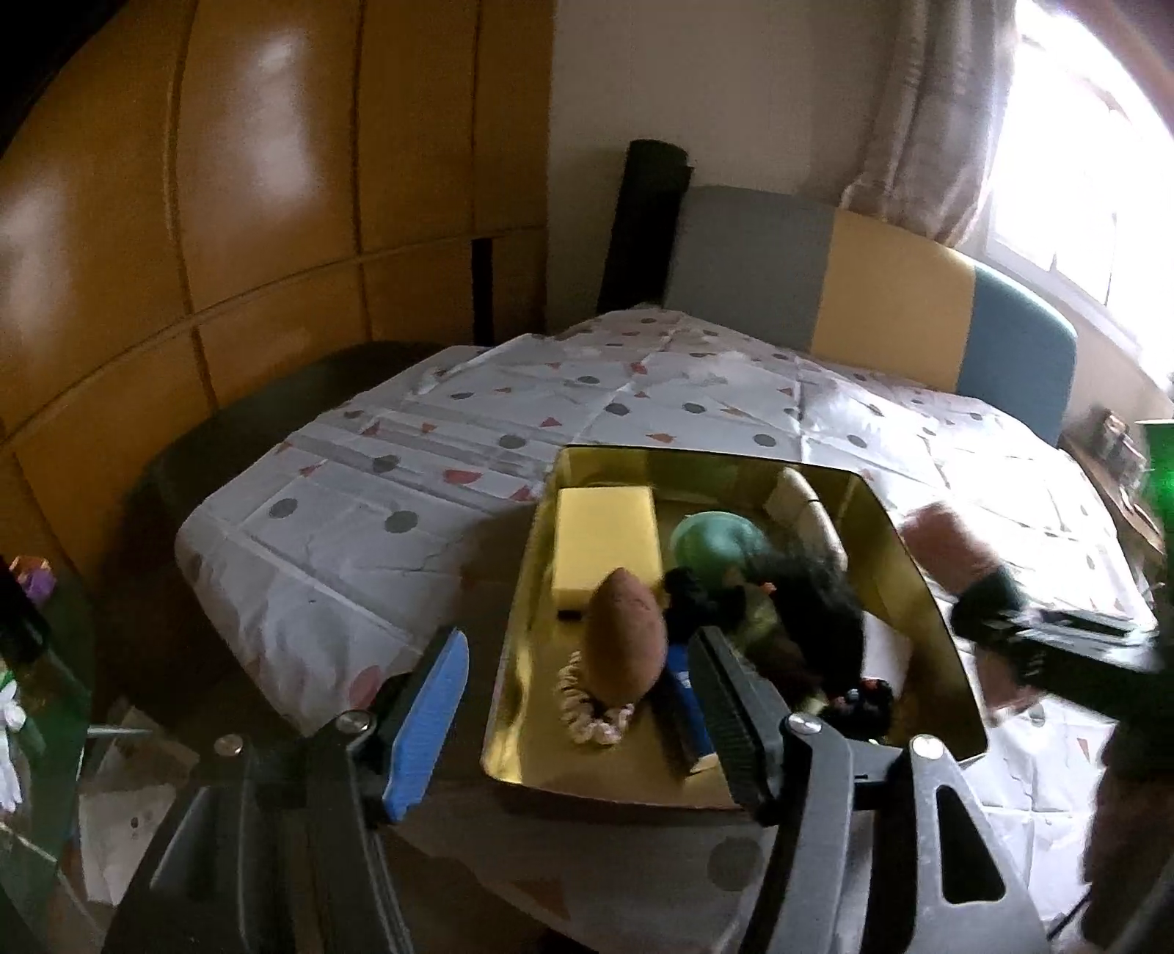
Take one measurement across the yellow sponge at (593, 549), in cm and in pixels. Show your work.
True size ≈ 7.2 cm
Opposite edges: (552, 551), (661, 546)
Size in pixels = sqrt((661 - 552)^2 + (551 - 546)^2) = 109 px
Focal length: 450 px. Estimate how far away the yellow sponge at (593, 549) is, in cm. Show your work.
Depth = focal length * true size / size in pixels = 450 * 7.2 / 109 = 29.7 cm
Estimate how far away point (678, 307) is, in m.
0.996
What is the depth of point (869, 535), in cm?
32.3
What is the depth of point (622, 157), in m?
1.051
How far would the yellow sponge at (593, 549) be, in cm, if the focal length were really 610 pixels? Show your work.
Depth = focal length * true size / size in pixels = 610 * 7.2 / 109 = 40.3 cm
